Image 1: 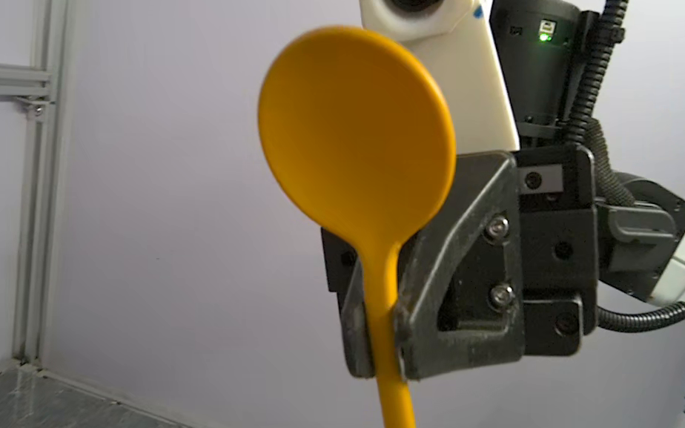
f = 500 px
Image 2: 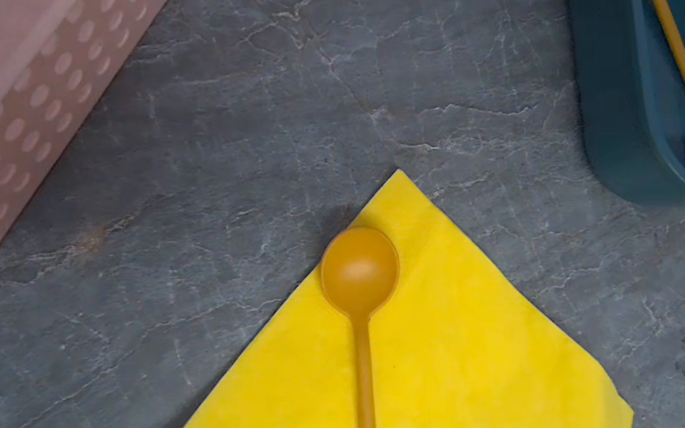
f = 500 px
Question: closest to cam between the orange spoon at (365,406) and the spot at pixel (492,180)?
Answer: the orange spoon at (365,406)

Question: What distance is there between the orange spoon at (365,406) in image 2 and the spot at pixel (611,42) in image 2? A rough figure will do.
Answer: 9 in

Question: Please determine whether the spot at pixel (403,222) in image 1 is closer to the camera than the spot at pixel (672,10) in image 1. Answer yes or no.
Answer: yes

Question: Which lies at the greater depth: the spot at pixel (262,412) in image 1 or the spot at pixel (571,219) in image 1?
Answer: the spot at pixel (262,412) in image 1

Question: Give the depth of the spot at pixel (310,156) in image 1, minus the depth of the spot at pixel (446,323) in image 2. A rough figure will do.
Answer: -6 in

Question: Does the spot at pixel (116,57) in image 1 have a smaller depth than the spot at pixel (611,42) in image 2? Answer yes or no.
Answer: no

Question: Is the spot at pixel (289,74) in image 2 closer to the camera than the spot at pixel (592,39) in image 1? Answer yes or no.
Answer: no

